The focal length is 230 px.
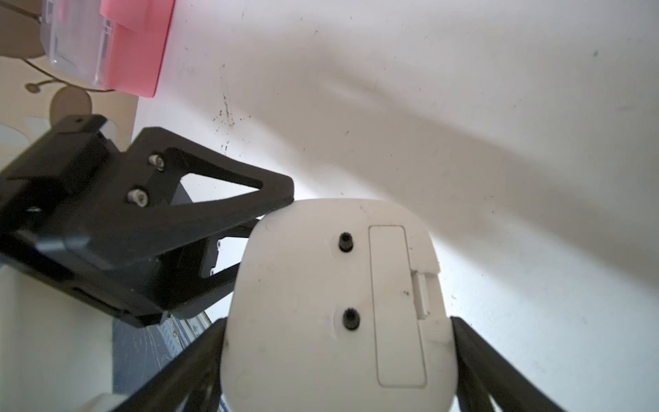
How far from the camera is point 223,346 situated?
0.273ft

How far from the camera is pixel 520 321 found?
0.148m

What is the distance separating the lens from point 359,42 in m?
0.199

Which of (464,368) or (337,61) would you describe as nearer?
(464,368)

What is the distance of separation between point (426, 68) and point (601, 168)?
0.118m

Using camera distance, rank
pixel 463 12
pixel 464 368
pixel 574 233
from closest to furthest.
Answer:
pixel 464 368, pixel 574 233, pixel 463 12

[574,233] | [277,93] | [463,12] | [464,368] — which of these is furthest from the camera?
[277,93]

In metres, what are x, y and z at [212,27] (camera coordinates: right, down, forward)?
(-0.162, -0.220, 0.311)

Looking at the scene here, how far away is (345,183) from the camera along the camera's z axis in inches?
8.22

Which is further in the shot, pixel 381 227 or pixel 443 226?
pixel 443 226

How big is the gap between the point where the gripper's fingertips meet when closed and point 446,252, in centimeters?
11.2

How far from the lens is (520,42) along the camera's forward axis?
0.144 m

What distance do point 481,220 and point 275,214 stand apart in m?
0.137

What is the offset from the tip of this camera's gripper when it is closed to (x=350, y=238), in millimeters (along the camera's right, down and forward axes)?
(7, -36, 4)

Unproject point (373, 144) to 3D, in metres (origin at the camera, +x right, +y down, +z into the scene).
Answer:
(0.035, -0.046, 0.194)

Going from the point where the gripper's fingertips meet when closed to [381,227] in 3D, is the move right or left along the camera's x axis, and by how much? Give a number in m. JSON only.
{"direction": "right", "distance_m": 0.021}

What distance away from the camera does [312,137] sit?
22.7 cm

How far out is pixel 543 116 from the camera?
5.50 inches

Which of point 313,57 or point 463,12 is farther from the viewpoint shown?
point 313,57

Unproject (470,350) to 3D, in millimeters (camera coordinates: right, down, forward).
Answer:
(47, 47, 79)

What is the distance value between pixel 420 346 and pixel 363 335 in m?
0.020

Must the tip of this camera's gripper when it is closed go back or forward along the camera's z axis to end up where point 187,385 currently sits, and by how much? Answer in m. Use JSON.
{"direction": "back", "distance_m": 0.024}

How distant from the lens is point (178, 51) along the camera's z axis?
36.1cm

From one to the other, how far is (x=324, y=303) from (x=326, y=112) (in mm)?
173

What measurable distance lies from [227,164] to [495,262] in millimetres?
179

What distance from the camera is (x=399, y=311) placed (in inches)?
3.42

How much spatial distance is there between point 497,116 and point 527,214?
61 mm
